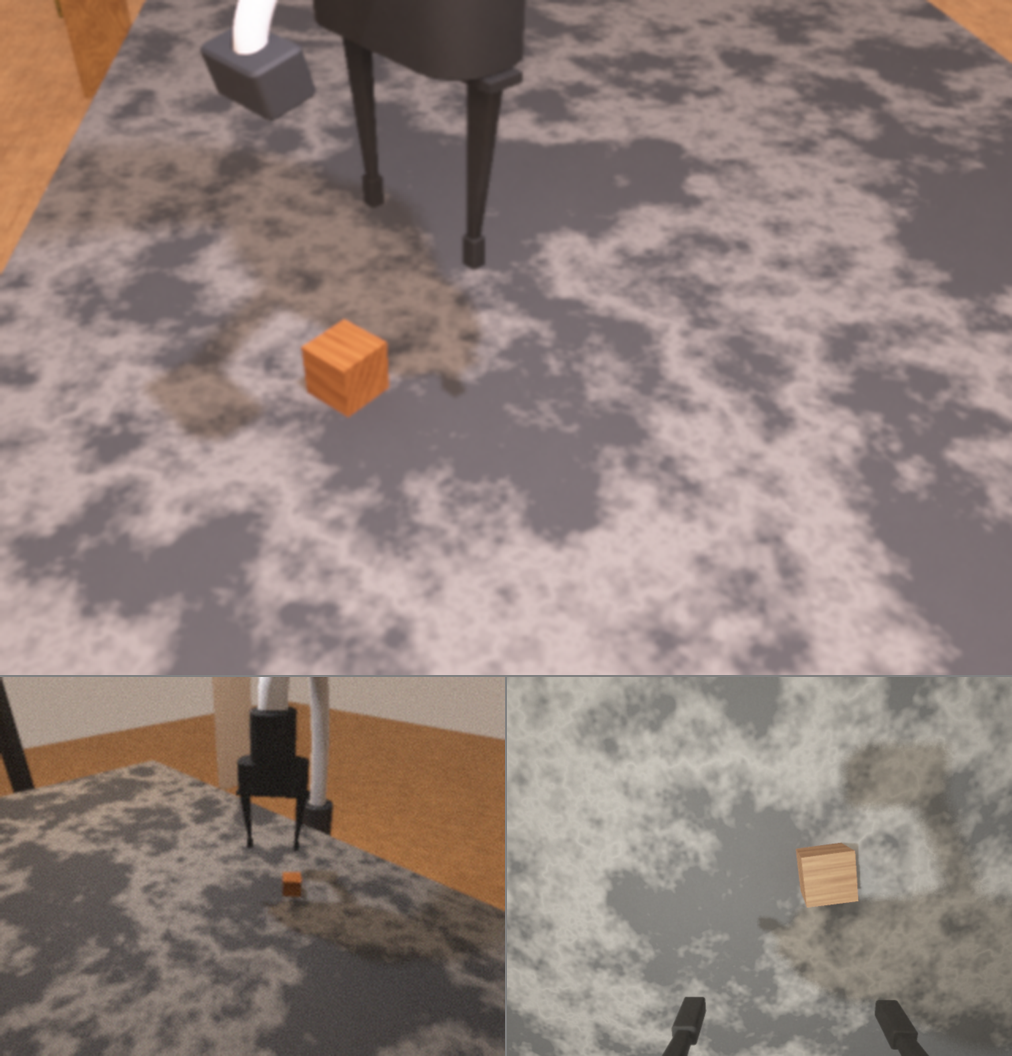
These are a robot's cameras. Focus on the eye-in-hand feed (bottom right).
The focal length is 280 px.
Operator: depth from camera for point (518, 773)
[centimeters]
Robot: Roughly 21.9 centimeters.
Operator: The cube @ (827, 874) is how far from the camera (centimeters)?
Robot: Roughly 19.5 centimeters.
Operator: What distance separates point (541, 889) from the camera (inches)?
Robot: Roughly 9.5 inches.
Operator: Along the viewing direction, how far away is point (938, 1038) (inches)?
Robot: Roughly 10.6 inches.
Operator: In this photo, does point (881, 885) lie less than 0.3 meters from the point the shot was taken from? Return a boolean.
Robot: True
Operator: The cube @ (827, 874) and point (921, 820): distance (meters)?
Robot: Roughly 0.094 meters.
